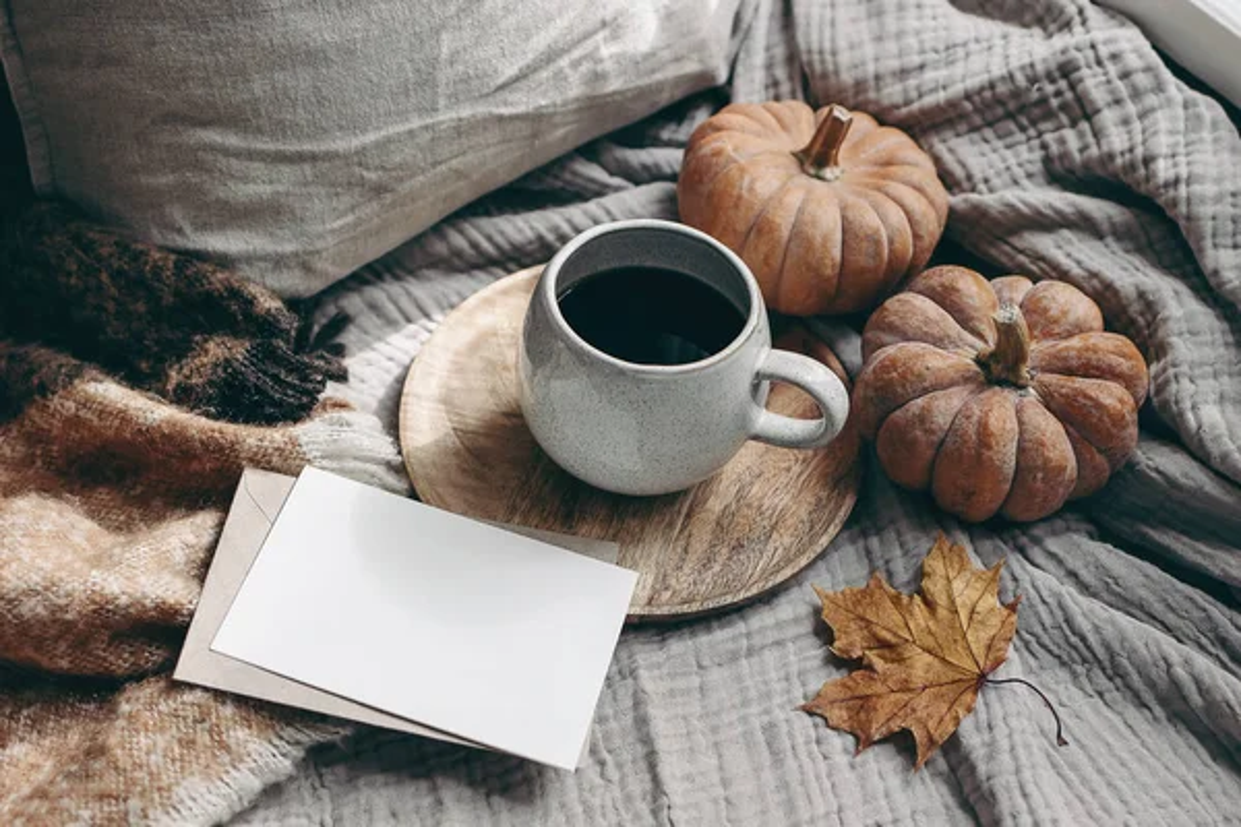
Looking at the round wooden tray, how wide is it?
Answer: 19.9 cm
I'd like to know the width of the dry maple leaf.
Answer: 10.0 cm
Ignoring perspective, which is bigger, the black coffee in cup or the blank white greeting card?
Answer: the blank white greeting card
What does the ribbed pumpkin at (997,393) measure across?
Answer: 12.4 cm
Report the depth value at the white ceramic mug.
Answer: 62.9 cm
